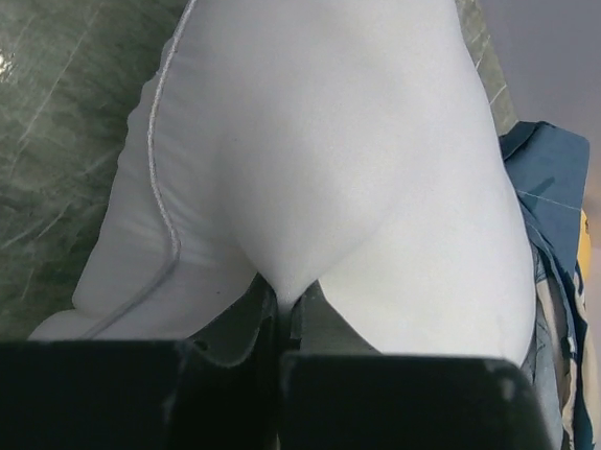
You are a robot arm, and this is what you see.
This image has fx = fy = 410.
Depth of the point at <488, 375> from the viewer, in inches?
1.3in
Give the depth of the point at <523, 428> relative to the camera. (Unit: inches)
1.2in
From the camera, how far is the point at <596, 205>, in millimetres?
747mm
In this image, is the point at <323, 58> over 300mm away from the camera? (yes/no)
No
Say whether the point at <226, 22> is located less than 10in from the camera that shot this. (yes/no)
Yes
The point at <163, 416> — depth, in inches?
1.3in
